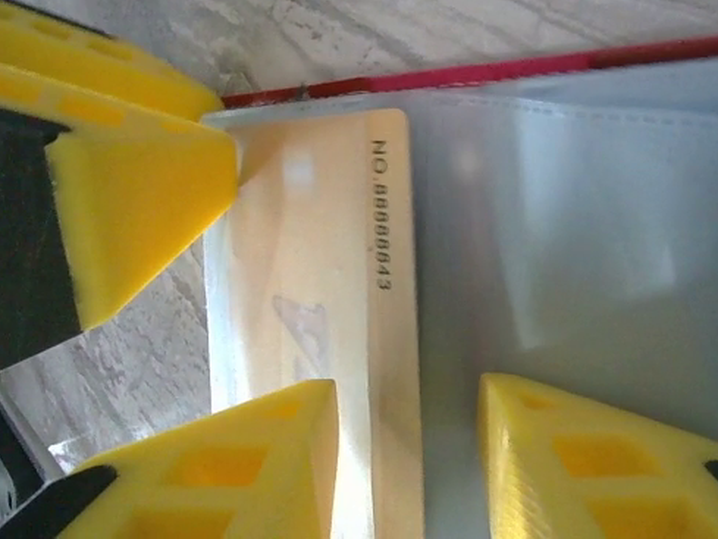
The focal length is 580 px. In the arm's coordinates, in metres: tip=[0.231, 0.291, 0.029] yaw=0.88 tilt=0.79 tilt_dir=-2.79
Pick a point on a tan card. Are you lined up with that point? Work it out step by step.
Tan card: at (316, 278)
Where the gripper would land, going straight down: (463, 375)
Error right in the image ≈ -0.027 m
Error up in the image ≈ 0.017 m
Image right, in the arm's axes = (cos(yaw), sin(yaw)) = (cos(0.88), sin(0.88)) = (0.637, 0.771)
Image up, in the arm's axes = (-sin(yaw), cos(yaw)) = (-0.771, 0.637)
Move = error right × image right + error up × image up = -0.027 × (0.637, 0.771) + 0.017 × (-0.771, 0.637) = (-0.030, -0.010) m
Goal = tip + move = (0.231, 0.291) + (-0.030, -0.010) = (0.201, 0.281) m
Distance to move = √((-0.030)² + (-0.010)²) = 0.032 m
Lined up (within 0.02 m)? 0.032 ≥ 0.02, so no
